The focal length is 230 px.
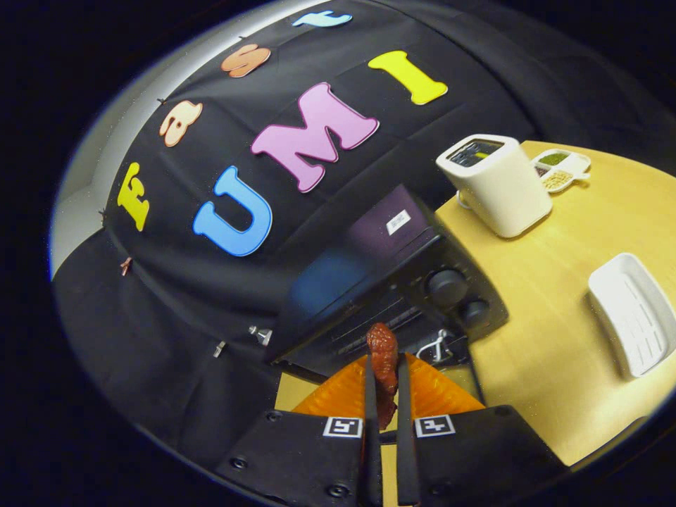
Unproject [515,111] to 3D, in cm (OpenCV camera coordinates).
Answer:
(65.7, -68.8, 53.9)

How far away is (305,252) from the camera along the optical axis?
0.86 metres

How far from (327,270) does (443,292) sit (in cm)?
19.2

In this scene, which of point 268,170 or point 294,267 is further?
point 294,267

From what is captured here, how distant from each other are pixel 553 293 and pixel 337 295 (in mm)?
277

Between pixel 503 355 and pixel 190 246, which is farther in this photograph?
pixel 190 246

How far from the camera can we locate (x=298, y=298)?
37.2cm

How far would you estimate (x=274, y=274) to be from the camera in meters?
0.90

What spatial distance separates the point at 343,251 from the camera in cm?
34.2

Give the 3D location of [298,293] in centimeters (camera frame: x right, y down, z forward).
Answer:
(-6.8, 7.7, 38.4)

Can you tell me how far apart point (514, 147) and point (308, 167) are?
64.4 cm

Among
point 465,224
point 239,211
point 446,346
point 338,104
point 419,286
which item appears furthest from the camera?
point 239,211

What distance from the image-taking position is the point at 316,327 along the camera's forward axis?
24.1 centimetres

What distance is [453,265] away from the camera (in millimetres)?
182

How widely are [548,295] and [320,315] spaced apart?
290 millimetres

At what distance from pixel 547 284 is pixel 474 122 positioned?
29.42 inches

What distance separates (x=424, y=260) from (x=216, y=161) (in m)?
0.89

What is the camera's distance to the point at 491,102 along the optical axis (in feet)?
1.79

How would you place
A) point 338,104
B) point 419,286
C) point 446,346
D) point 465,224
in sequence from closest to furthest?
point 419,286
point 446,346
point 465,224
point 338,104

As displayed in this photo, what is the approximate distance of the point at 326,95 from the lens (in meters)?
0.62

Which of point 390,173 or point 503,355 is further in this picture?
point 390,173

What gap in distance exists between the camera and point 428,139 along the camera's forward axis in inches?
25.84

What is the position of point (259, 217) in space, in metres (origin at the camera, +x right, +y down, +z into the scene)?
(-0.296, -0.150, 0.818)
